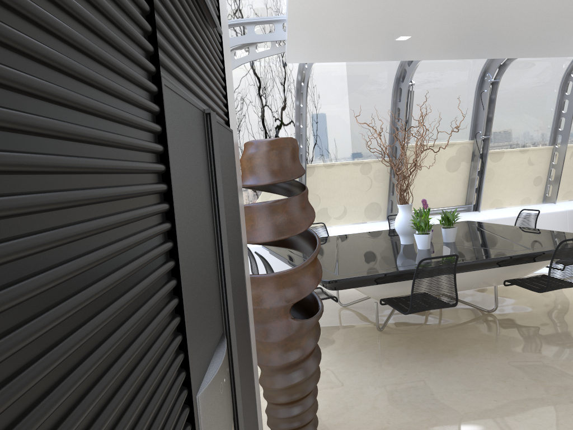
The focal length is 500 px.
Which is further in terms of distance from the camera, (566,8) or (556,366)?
(566,8)

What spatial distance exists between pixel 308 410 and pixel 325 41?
3536mm

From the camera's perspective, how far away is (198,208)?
40.7 inches

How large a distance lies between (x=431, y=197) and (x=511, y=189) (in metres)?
1.58

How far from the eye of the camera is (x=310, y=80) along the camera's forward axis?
23.2 ft

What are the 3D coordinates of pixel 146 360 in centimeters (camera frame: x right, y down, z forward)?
(-17, 18, 62)

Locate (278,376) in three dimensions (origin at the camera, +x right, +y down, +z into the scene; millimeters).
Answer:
(-46, 910, 2798)

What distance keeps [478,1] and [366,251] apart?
2495 mm

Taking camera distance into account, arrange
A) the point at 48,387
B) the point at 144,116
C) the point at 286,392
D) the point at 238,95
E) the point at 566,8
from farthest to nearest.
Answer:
the point at 238,95, the point at 566,8, the point at 286,392, the point at 144,116, the point at 48,387

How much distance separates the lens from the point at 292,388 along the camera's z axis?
9.14 feet

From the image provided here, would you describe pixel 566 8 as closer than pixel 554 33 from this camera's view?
Yes

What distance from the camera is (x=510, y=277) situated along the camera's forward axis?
4967 millimetres

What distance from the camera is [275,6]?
15.9ft

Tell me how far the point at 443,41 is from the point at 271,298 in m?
3.93

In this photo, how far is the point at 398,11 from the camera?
4.16m

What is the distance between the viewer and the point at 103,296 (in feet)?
1.69

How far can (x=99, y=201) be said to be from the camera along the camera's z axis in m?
0.51

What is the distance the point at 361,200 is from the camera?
7962 millimetres

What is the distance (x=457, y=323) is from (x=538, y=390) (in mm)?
1546

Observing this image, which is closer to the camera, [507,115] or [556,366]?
[556,366]

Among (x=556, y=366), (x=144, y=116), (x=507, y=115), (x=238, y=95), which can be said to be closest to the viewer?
(x=144, y=116)

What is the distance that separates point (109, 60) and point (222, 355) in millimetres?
699

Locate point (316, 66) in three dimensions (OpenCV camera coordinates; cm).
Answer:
(42, -207, 692)
